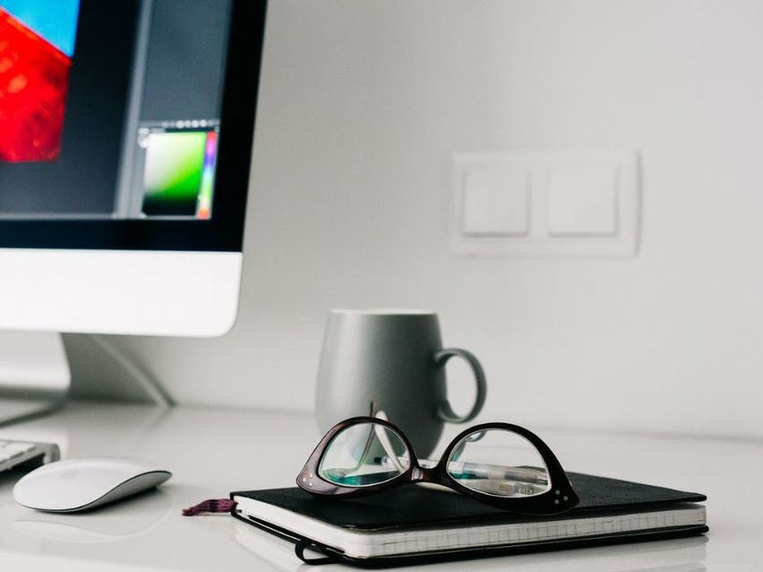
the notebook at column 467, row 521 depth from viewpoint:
59.7 centimeters
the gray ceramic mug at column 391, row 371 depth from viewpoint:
81.3 centimeters
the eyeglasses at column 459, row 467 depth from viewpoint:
62.7 centimeters
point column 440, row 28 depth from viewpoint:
104.5 centimeters
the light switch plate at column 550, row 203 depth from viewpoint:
100.3 centimeters
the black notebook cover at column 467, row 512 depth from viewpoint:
60.2 centimeters
